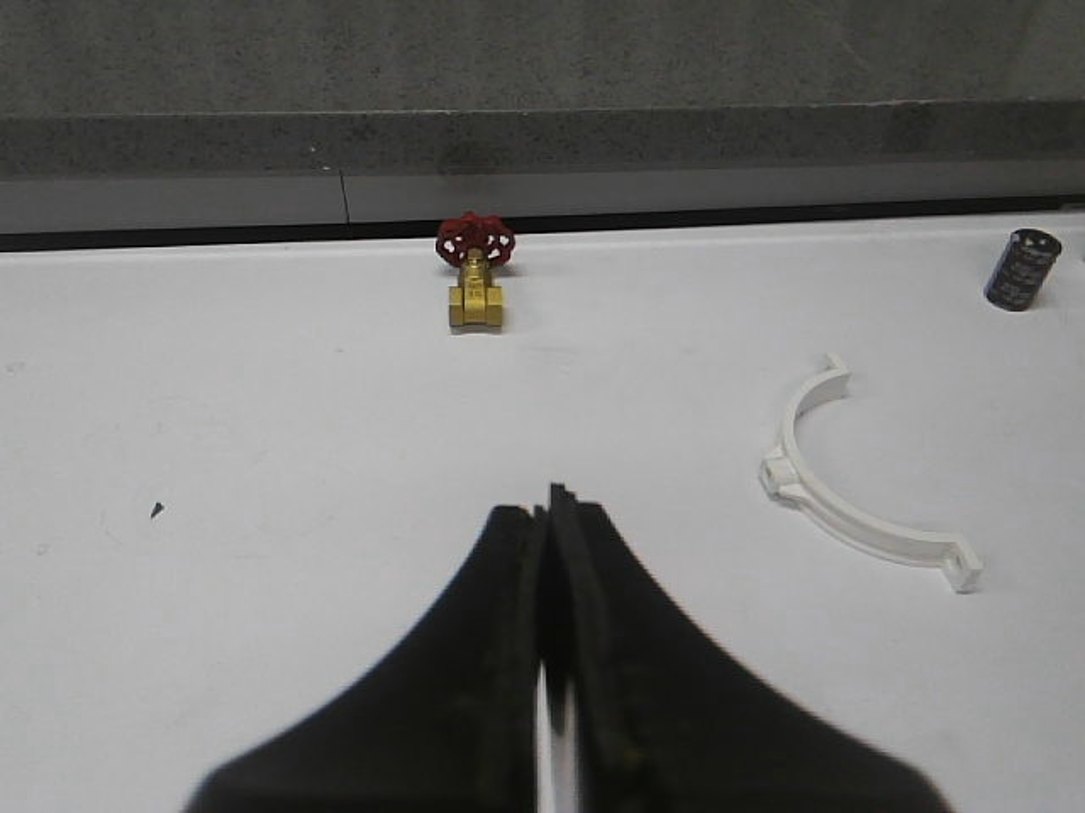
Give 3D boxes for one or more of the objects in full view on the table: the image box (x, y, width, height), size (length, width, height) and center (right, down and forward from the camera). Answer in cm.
- white curved plastic part: [760, 354, 223, 239]; [14.1, 7.5, 1.6]; [15.1, 3.7, 43.2] cm

